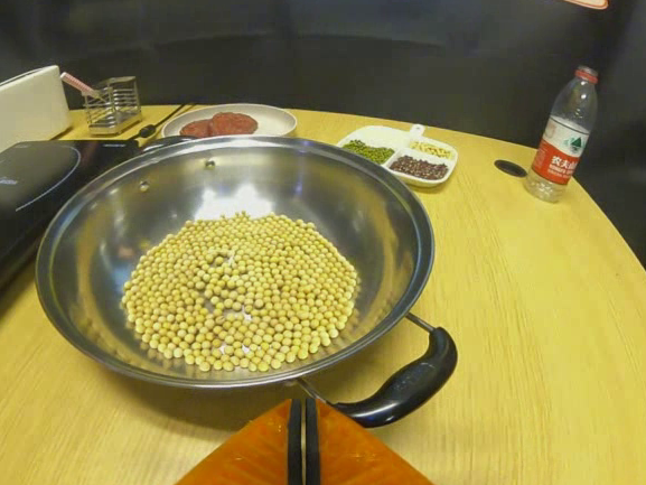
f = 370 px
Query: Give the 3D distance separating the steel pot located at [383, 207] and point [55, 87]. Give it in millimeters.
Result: ~637 millimeters
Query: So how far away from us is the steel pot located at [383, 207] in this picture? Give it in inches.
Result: ~10.5 inches
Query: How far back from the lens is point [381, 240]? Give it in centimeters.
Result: ~26.3 centimeters
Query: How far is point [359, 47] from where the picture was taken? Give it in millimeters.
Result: ~580 millimeters
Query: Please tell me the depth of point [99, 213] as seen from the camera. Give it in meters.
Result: ~0.245 meters
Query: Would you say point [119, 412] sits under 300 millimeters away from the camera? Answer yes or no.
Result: Yes
